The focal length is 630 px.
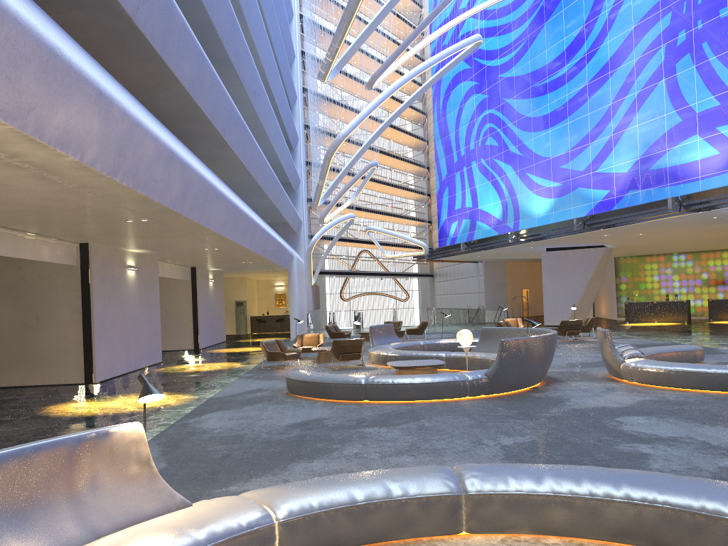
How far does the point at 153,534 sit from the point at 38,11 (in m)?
5.43

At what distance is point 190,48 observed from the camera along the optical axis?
11.7 metres

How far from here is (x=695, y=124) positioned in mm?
21783

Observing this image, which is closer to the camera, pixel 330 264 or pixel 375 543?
pixel 375 543

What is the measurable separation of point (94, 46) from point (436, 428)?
9492 millimetres

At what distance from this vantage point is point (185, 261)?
23345mm

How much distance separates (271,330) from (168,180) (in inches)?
1137

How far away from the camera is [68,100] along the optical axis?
21.1ft

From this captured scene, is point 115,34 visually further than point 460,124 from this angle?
No

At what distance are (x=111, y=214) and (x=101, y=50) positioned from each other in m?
3.41

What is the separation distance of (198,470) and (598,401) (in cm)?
634

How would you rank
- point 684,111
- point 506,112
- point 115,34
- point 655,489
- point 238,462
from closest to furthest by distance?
point 655,489
point 238,462
point 115,34
point 684,111
point 506,112

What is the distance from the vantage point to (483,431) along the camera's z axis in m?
8.09

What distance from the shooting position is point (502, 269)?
4618 centimetres

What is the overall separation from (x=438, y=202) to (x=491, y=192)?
684 cm

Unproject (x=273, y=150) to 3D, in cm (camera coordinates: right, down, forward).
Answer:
(-439, -698, 3050)

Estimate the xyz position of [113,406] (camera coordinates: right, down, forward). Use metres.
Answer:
(-4.61, 2.05, 11.58)

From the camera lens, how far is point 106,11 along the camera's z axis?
10.5m

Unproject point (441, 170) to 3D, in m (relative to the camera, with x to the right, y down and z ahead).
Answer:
(5.02, -8.02, 40.66)

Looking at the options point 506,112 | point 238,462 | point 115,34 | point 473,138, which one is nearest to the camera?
point 238,462

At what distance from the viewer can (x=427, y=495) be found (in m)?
4.45

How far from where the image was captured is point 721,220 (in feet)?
76.5

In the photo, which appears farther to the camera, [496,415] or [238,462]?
[496,415]
